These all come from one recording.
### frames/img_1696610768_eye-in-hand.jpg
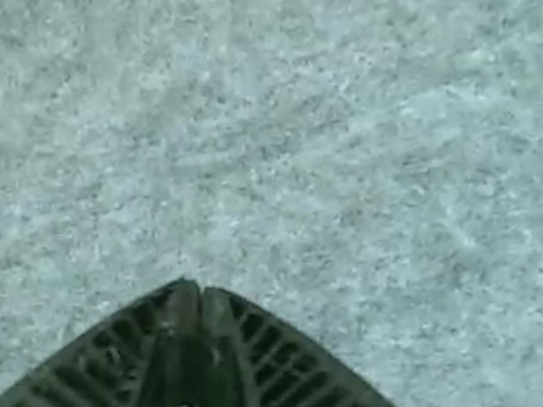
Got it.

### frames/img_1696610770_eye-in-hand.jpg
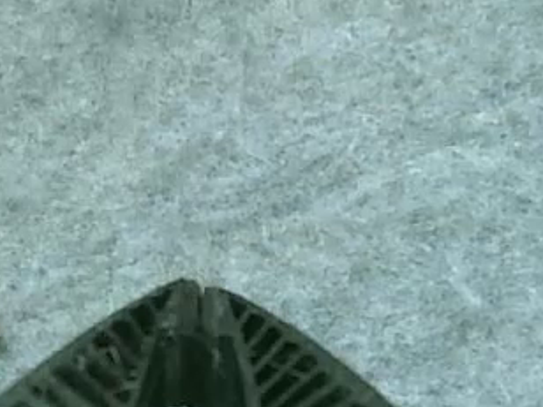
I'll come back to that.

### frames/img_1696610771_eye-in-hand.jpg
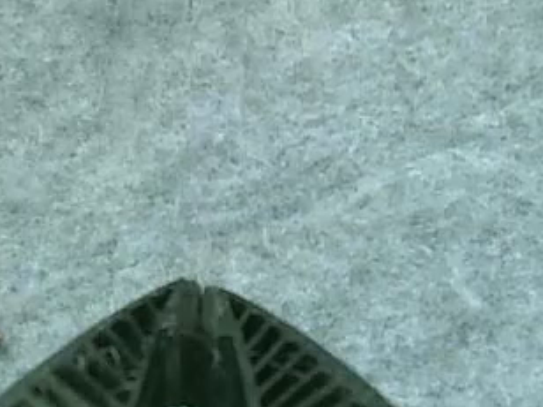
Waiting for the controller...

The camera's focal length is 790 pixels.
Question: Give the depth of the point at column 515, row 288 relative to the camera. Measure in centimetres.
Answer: About 17.5 cm

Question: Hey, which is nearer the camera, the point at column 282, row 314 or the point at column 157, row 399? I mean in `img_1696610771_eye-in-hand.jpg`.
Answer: The point at column 157, row 399

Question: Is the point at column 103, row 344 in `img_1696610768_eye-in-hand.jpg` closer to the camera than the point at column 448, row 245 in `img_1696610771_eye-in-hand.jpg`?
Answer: Yep

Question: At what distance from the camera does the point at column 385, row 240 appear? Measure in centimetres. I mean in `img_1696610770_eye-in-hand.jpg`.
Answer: About 18.0 cm

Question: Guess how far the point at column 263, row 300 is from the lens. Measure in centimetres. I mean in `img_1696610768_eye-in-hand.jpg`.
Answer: About 17.4 cm

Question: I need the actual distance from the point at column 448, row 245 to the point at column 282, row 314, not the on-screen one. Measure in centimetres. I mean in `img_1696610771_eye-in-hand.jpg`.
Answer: About 4.0 cm

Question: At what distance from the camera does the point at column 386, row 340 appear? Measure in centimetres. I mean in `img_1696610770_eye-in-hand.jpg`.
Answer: About 17.6 cm

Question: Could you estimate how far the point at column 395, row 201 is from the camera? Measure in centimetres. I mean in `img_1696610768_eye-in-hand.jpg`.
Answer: About 17.3 cm

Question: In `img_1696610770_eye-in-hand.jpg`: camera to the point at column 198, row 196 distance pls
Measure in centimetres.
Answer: About 18.6 cm

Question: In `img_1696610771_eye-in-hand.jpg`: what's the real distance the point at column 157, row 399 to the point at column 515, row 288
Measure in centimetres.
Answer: About 9.4 cm

